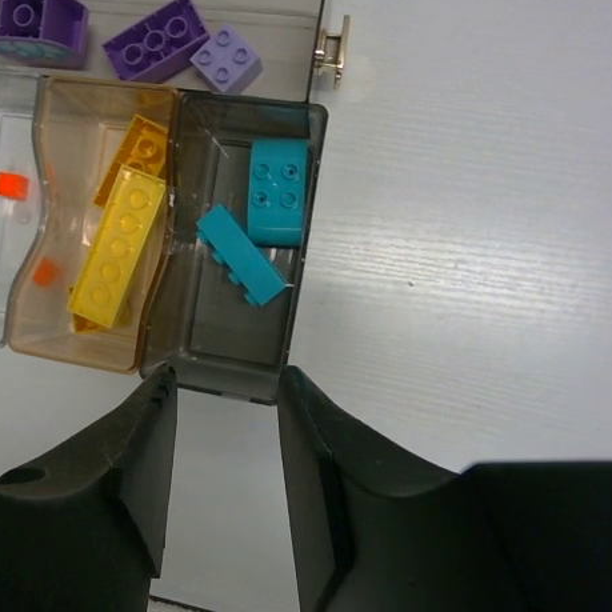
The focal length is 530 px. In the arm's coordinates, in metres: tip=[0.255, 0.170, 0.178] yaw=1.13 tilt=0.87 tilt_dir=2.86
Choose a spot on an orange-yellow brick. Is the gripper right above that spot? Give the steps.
Orange-yellow brick: at (100, 291)
Spot straight below the gripper: (281, 337)
Offset right in the image ≈ -0.108 m
Offset up in the image ≈ 0.030 m
Image right, in the arm's axes = (cos(yaw), sin(yaw)) = (cos(1.13), sin(1.13)) = (0.427, 0.904)
Image up, in the arm's axes = (-sin(yaw), cos(yaw)) = (-0.904, 0.427)
Move = offset right · image right + offset up · image up = -0.108 · (0.427, 0.904) + 0.030 · (-0.904, 0.427) = (-0.073, -0.085) m
Target = tip + move = (0.255, 0.170) + (-0.073, -0.085) = (0.182, 0.085) m
Distance to move = √((-0.073)² + (-0.085)²) = 0.112 m
Lined up (within 0.02 m)? 0.112 ≥ 0.02, so no
